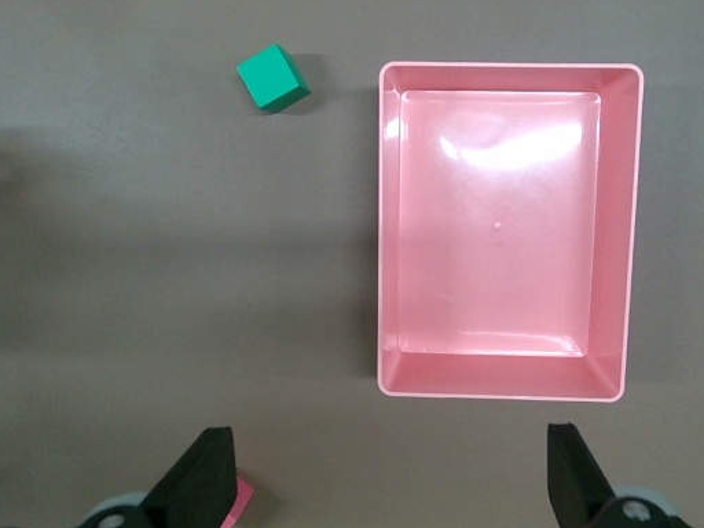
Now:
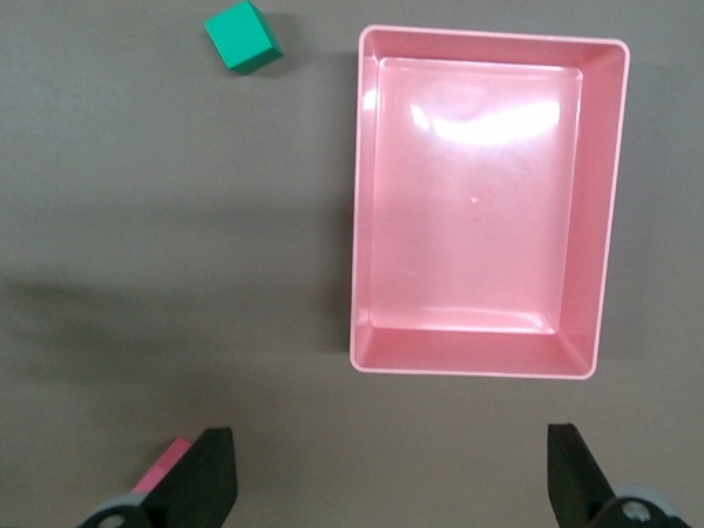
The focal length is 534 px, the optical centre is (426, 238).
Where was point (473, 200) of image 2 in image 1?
[496, 224]
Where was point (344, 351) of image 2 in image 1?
[372, 375]
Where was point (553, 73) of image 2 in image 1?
[572, 98]
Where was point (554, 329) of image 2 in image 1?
[583, 352]
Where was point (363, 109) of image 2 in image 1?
[385, 140]
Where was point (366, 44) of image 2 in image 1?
[386, 79]
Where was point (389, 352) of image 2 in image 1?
[417, 377]
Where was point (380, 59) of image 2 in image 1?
[401, 93]
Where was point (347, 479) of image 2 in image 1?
[379, 504]
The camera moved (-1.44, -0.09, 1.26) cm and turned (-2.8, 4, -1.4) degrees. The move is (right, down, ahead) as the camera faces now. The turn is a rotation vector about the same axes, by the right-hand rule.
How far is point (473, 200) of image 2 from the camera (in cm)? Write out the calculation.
Match in image 1: (496, 224)
Lens distortion: small
Without the rotation = (496, 224) rotated by (2.8, -4, 1.4) degrees = (459, 199)
Shift in x = 459 - 473 = -14 px
Pixels from centre = 459 - 426 = 33 px
Depth = (focal length * move right - pixels from centre * move ahead) / shift = (534 * (-1.44) - 33 * 1.26) / (-14) = (-768.96 - 41.58) / (-14) = -810.54 / (-14) = 57.9 cm
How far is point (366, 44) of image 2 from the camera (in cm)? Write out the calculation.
Match in image 1: (386, 79)
Lens distortion: small
Without the rotation = (386, 79) rotated by (2.8, -4, 1.4) degrees = (352, 47)
Shift in x = 352 - 366 = -14 px
Pixels from centre = 352 - 426 = -74 px
Depth = (focal length * move right - pixels from centre * move ahead) / shift = (534 * (-1.44) - (-74) * 1.26) / (-14) = (-768.96 - (-93.24)) / (-14) = -675.72 / (-14) = 48.3 cm
